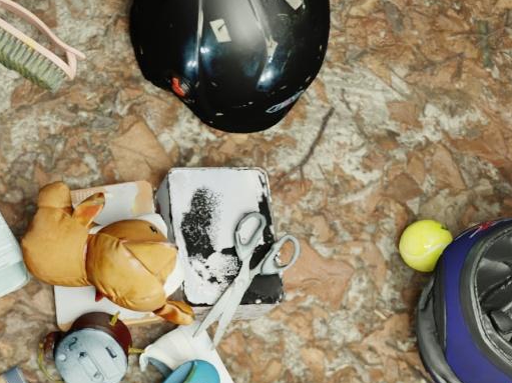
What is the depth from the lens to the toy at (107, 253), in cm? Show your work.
Opposite edges: (23, 256), (193, 310)
Real span across the line of sight ≈ 19.1 cm
Apparent span = √((193 - 23)² + (310 - 256)²) = 178 px
Focal length ≈ 920 px
Depth = focal length × real span / apparent span = 920 × 19.1 / 178 = 98.7 cm
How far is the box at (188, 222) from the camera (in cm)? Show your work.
Opposite edges: (52, 287), (283, 287)
Real span across the line of sight ≈ 27.4 cm
Apparent span = 283 - 52 = 231 px
Depth = focal length × real span / apparent span = 920 × 27.4 / 231 = 109.1 cm
